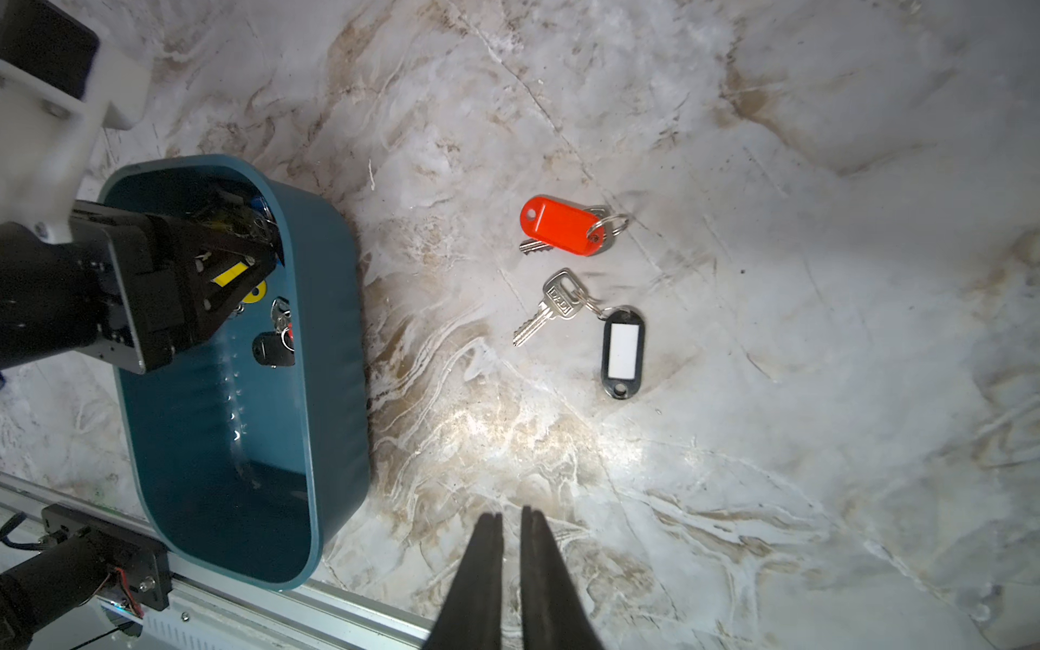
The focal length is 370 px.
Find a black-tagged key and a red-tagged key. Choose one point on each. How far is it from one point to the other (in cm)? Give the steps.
Black-tagged key: pixel (626, 328), depth ~ 20.2 cm
Red-tagged key: pixel (554, 222), depth ~ 20.4 cm
Gap in the image plane ~ 6.8 cm
Depth gap = 20.4 - 20.2 = 0.2 cm
Straight-line distance = sqrt(gap in the image plane**2 + depth gap**2) = sqrt(6.8**2 + 0.2**2) = 6.8 cm
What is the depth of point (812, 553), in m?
0.193
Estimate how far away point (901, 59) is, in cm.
15.5
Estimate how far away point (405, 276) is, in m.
0.242
